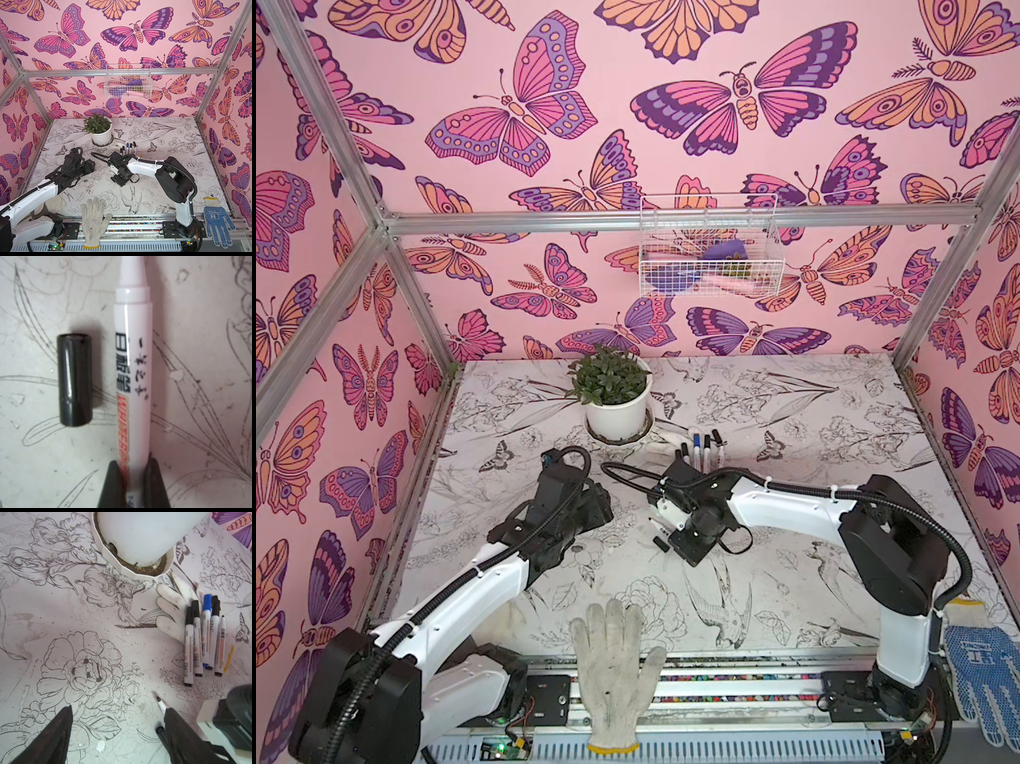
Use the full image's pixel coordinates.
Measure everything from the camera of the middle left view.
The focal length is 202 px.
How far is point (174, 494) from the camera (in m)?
0.10
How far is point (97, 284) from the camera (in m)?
0.08
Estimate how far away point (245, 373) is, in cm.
8.3
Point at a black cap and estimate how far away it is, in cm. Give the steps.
Position in the image: (75, 380)
Opposite edges: (73, 333), (77, 426)
Span in the image = √((77 − 73)² + (426 − 333)²) = 93 px
True span ≈ 3.5 cm
Distance = focal length × true span / span in the image = 202 × 3.5 / 93 = 7.6 cm
